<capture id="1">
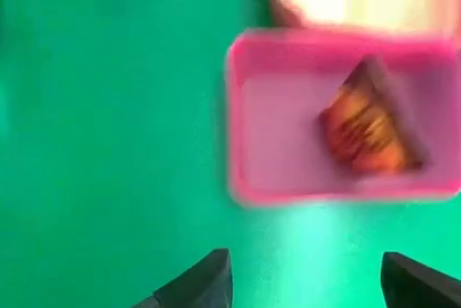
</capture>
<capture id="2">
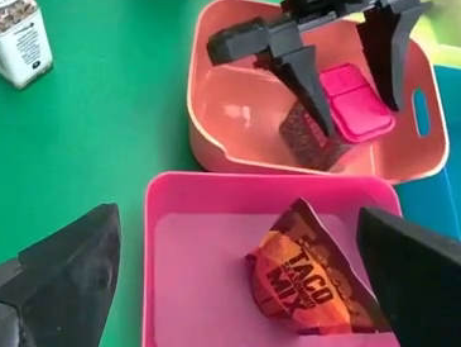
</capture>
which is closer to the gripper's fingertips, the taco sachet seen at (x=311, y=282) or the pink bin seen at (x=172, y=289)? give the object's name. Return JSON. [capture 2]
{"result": "taco sachet"}
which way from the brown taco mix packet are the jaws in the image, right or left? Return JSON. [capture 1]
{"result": "left"}
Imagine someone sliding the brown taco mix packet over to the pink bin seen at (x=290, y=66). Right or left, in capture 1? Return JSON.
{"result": "left"}
